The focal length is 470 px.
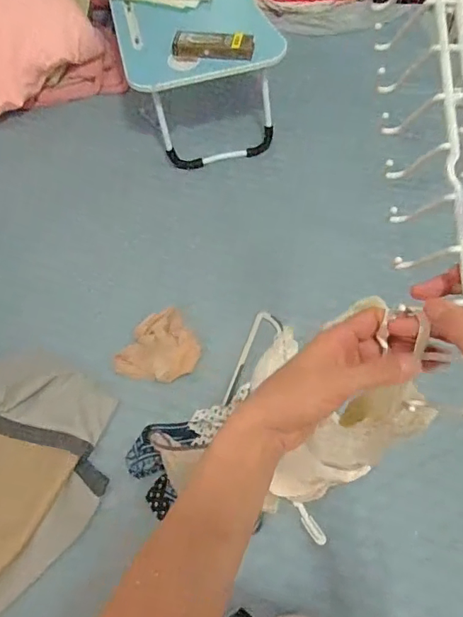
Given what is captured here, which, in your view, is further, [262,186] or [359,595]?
[262,186]

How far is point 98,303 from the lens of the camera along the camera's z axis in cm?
129.5

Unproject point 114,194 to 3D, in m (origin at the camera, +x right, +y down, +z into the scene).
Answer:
(-0.329, -0.319, 1.329)

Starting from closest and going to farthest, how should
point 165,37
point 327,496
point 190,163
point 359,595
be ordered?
1. point 359,595
2. point 327,496
3. point 165,37
4. point 190,163

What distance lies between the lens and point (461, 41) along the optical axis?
33.0 centimetres

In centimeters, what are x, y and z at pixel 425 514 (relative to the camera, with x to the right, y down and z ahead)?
(31.6, 33.6, 77.0)

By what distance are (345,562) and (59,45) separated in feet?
4.75

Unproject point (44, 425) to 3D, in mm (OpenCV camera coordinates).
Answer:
(-358, 224, 905)

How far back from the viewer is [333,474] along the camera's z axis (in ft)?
2.75

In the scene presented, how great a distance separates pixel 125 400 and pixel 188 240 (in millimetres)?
551

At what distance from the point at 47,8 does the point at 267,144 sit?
0.71 m

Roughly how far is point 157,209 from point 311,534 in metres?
0.92

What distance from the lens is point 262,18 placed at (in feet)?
3.84

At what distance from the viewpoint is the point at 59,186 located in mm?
1320

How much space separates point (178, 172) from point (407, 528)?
3.362 ft

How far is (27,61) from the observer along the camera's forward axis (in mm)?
1336

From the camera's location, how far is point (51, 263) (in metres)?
1.27

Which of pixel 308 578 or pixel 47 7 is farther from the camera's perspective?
pixel 47 7

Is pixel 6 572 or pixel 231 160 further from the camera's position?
pixel 231 160

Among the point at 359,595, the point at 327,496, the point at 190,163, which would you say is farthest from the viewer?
the point at 190,163

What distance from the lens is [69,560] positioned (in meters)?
0.82

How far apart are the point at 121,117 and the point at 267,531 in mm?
1131

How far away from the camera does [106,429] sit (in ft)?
2.98
